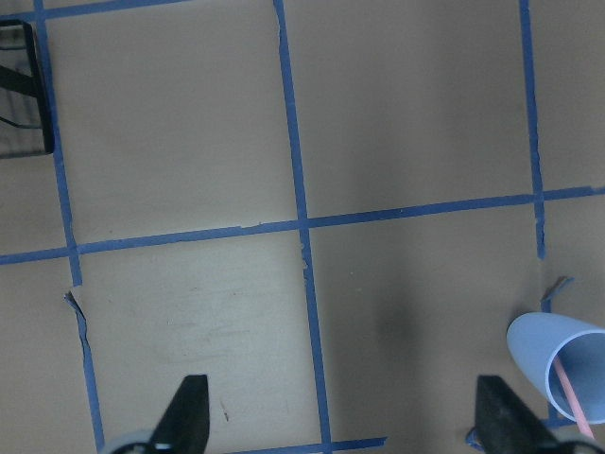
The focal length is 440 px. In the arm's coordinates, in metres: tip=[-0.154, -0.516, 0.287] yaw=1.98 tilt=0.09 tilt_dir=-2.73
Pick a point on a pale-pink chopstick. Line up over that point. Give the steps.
Pale-pink chopstick: at (579, 413)
Spot straight below the gripper: (320, 278)
Error right in the image ≈ 0.206 m
Error up in the image ≈ -0.103 m
Image right, in the arm's axes = (cos(yaw), sin(yaw)) = (cos(1.98), sin(1.98)) = (-0.398, 0.917)
Image up, in the arm's axes = (-sin(yaw), cos(yaw)) = (-0.917, -0.398)
Move = error right × image right + error up × image up = 0.206 × (-0.398, 0.917) + (-0.103) × (-0.917, -0.398) = (0.012, 0.230) m
New position = tip + move = (-0.154, -0.516) + (0.012, 0.230) = (-0.142, -0.286) m
Length of the move = √(0.012² + 0.230²) = 0.230 m
Lined up before the move (within 0.02 m)? 0.230 ≥ 0.02, so no
